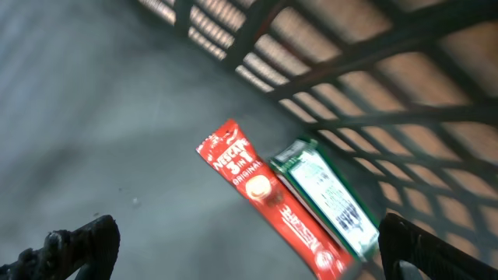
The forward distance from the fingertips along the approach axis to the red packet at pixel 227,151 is 9 centimetres.
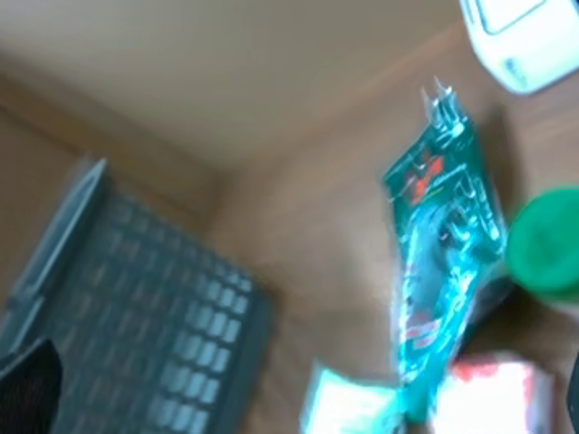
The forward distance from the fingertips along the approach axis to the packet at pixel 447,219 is 33 centimetres.
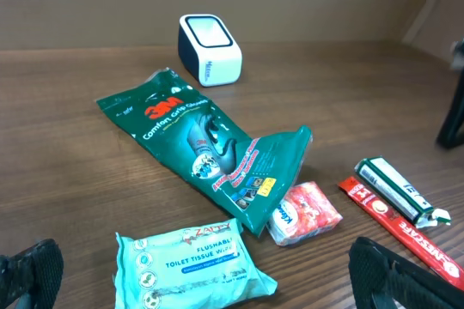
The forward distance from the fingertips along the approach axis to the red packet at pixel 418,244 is 15 centimetres.
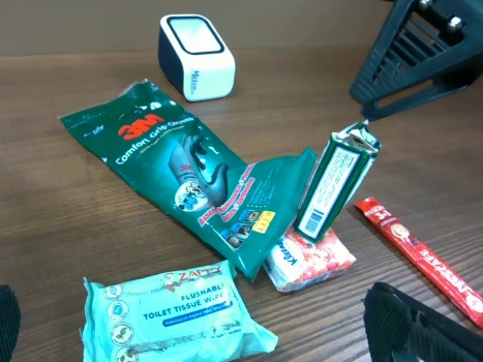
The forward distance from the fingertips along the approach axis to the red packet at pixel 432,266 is 18 centimetres.
